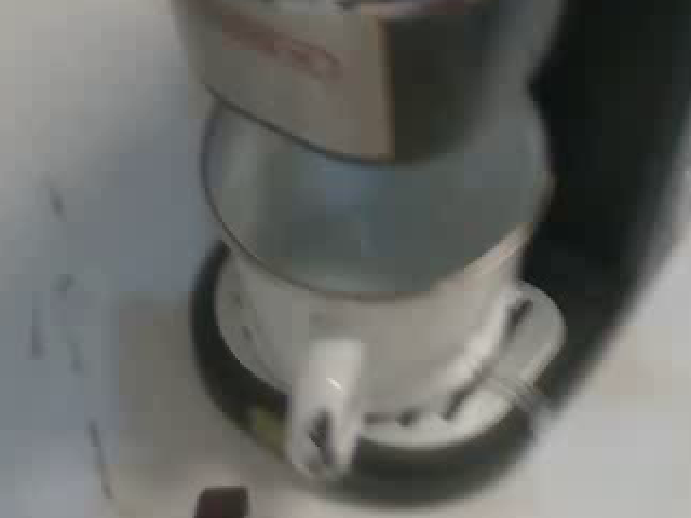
deeper of the white mug at (x=357, y=324) and pixel (x=268, y=409)	pixel (x=268, y=409)
